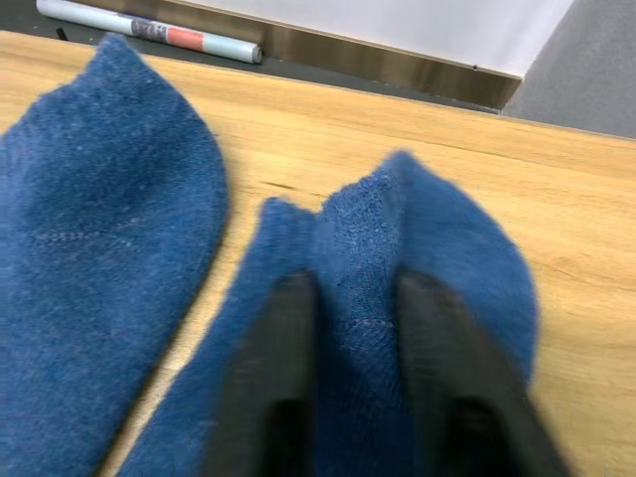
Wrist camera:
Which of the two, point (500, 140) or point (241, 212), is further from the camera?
point (500, 140)
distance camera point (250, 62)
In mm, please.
919 mm
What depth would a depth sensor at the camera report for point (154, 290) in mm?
104 mm
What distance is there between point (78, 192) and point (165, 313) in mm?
41 mm
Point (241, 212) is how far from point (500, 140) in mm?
111 mm
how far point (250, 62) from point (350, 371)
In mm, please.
959 mm
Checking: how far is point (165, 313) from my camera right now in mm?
102 mm
